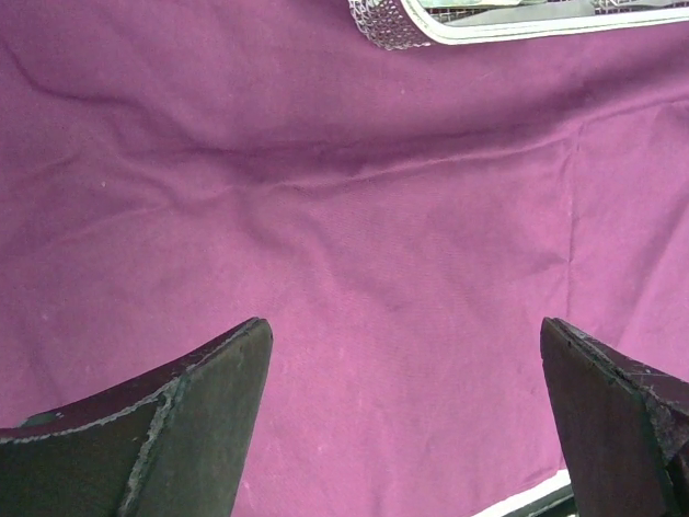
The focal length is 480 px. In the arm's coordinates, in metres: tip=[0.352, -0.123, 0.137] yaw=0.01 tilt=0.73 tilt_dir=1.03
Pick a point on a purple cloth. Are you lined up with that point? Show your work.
Purple cloth: at (213, 167)
Spot straight below the gripper: (310, 248)
Gap right in the picture ≈ -0.045 m
Gap up in the picture ≈ 0.043 m
Picture right, in the arm's axes = (cos(yaw), sin(yaw)) = (cos(0.01), sin(0.01)) = (1.000, 0.010)
Picture up, in the arm's axes = (-sin(yaw), cos(yaw)) = (-0.010, 1.000)
Move = gap right × picture right + gap up × picture up = -0.045 × (1.000, 0.010) + 0.043 × (-0.010, 1.000) = (-0.045, 0.043) m
New position = tip + move = (0.352, -0.123) + (-0.045, 0.043) = (0.307, -0.080) m
Length of the move = √((-0.045)² + 0.043²) = 0.062 m
Lined up (within 0.02 m)? 0.062 ≥ 0.02, so no
